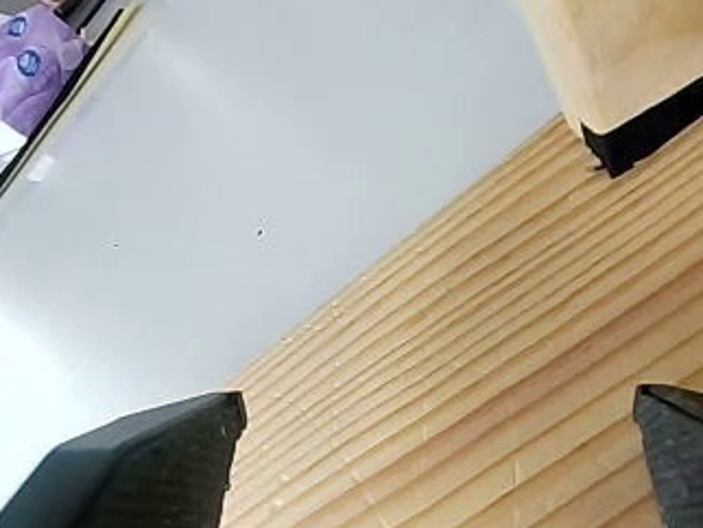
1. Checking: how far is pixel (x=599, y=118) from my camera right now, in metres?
0.153 metres, roughly.
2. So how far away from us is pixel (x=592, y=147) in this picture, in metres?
Estimated at 0.163 metres.
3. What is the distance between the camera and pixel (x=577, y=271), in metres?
I'd estimate 0.147 metres.
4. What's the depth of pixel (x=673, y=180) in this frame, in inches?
Roughly 5.8 inches.
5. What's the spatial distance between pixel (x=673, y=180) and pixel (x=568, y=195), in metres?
It's about 0.025 metres.
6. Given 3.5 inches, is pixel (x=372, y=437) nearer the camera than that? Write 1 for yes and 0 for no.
0
